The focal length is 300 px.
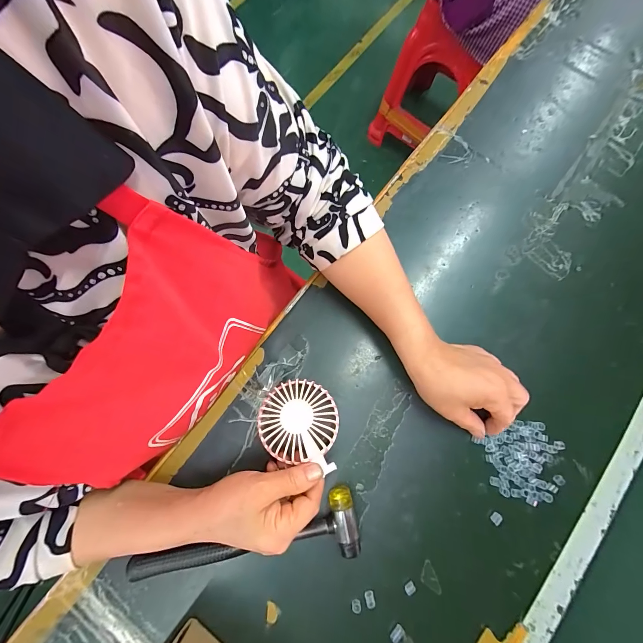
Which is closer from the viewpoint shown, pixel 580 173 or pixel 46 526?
pixel 46 526

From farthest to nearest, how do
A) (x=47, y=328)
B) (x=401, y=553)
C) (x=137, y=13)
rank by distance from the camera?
(x=401, y=553) → (x=47, y=328) → (x=137, y=13)

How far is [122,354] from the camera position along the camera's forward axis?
0.210m

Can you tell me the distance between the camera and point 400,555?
320mm

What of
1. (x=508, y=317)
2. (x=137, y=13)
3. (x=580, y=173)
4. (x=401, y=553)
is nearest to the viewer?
(x=137, y=13)

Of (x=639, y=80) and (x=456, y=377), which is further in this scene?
(x=639, y=80)

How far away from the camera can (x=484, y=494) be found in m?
0.330

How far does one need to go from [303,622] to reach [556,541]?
279 mm

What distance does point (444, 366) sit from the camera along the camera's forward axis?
0.982ft

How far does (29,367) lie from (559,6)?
32.43 inches

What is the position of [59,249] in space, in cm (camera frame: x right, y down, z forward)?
(-14.7, -4.0, 16.6)

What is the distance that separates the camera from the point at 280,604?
310mm

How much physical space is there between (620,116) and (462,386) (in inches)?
19.14

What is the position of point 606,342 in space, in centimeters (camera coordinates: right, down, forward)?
(34.7, 2.5, 36.3)

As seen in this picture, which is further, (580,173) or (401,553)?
(580,173)

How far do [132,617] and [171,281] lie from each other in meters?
0.356

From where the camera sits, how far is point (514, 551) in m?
0.317

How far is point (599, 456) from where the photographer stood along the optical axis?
0.338m

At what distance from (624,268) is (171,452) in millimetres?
604

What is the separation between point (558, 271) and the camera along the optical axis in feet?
1.266

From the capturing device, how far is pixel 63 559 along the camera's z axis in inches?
10.07

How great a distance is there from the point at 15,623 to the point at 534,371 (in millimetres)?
633

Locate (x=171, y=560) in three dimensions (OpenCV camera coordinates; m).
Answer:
(-0.154, 0.246, 0.306)
